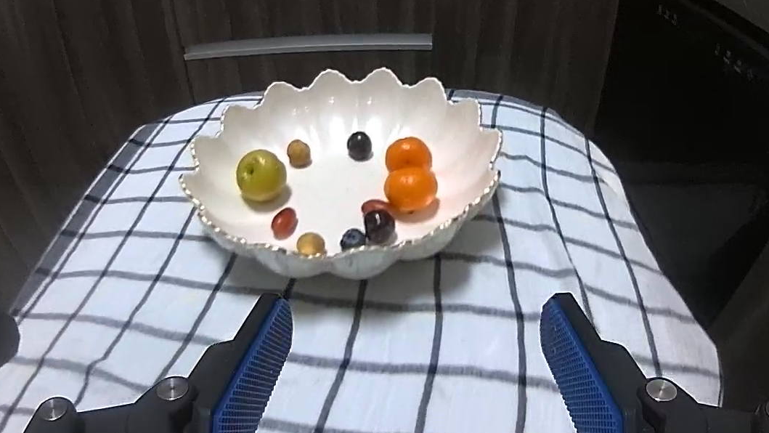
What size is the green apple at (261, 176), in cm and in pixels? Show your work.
Real size ≈ 4.8 cm
Endpoints: (261, 149), (261, 202)
Size in pixels = 202 − 149 = 53 px
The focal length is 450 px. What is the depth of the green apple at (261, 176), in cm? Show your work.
Distance = focal length × real size / size in pixels = 450 × 4.8 / 53 = 40.8 cm
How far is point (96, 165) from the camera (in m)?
1.092
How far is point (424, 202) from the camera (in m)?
0.385
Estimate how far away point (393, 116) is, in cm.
49.2
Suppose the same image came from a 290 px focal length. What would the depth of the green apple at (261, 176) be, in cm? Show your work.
Distance = focal length × real size / size in pixels = 290 × 4.8 / 53 = 26.3 cm
